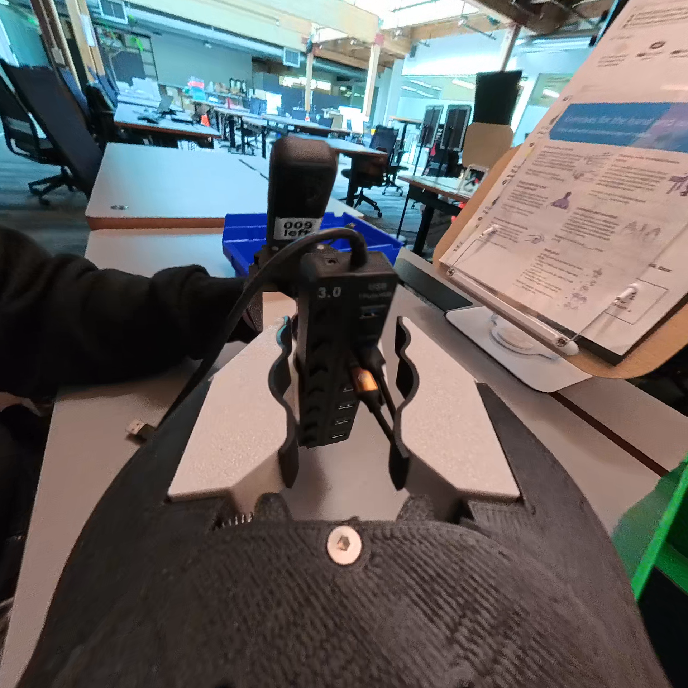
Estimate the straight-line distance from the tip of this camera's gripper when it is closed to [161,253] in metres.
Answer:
0.616

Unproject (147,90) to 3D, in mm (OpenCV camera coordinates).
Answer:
(-2897, -3744, 4262)

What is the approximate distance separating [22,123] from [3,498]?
3739 mm

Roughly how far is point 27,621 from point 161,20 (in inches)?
294.40

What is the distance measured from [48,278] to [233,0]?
23.625ft

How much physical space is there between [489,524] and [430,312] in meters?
0.551

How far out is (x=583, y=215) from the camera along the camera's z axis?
372mm

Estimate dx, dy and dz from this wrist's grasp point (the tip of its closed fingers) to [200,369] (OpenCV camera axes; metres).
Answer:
(-0.106, 0.033, 0.061)

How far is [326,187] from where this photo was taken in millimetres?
207

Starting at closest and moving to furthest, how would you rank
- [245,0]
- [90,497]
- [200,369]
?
[200,369]
[90,497]
[245,0]

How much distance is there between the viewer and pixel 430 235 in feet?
9.431

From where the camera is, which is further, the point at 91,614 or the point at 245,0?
the point at 245,0

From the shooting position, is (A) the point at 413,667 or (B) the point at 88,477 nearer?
(A) the point at 413,667

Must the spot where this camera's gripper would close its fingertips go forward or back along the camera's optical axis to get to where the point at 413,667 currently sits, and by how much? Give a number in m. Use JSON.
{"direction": "back", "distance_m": 0.115}

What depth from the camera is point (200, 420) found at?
0.078 metres

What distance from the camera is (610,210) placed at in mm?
354

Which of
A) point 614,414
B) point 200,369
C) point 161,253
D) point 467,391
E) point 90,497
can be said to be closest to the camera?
point 467,391

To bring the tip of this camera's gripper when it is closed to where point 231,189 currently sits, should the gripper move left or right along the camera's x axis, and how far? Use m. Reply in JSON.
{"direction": "left", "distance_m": 0.402}

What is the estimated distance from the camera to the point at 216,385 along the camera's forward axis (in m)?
0.089

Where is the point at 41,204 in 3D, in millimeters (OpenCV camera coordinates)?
(-2765, -1277, 2634)

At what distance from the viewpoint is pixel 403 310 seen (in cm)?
57.0

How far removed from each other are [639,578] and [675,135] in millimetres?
455

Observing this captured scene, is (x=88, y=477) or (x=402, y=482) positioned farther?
(x=88, y=477)

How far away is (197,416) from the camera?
7.9 cm

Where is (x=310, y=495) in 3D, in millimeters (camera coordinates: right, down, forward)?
(-31, 140, 267)

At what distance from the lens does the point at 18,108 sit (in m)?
2.314

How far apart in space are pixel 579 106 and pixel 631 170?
0.444ft
